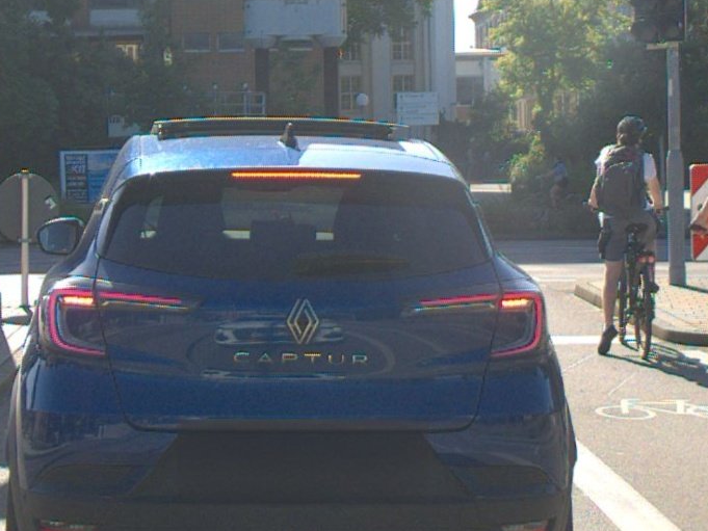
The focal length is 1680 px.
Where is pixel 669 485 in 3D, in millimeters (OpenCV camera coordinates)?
(1430, 951, 7806)

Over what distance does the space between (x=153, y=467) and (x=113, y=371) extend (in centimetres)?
29

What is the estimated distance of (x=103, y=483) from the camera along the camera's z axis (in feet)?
16.0

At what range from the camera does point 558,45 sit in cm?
7597

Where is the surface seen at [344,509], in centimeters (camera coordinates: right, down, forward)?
(-3, 66, 483)

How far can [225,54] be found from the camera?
78.9 meters

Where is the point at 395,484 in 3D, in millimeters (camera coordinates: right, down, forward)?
(117, 596, 4867)

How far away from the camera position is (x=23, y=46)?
52368mm

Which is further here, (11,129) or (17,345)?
(11,129)

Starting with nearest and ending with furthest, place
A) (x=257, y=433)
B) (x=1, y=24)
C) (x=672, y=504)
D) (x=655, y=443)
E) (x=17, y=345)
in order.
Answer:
1. (x=257, y=433)
2. (x=672, y=504)
3. (x=655, y=443)
4. (x=17, y=345)
5. (x=1, y=24)

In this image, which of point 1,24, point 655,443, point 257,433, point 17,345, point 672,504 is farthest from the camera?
point 1,24

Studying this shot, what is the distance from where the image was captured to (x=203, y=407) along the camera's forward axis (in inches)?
192

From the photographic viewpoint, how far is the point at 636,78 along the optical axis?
129 ft

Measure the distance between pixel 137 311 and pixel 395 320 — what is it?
0.75 m

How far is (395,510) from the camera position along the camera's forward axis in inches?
193

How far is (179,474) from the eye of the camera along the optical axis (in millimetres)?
4862

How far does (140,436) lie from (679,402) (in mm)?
6075

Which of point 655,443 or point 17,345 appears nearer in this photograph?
point 655,443

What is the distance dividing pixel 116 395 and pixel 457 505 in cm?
102

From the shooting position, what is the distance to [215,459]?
194 inches

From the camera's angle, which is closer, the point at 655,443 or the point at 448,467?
the point at 448,467

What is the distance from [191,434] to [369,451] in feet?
1.70

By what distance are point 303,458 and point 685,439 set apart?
462 centimetres
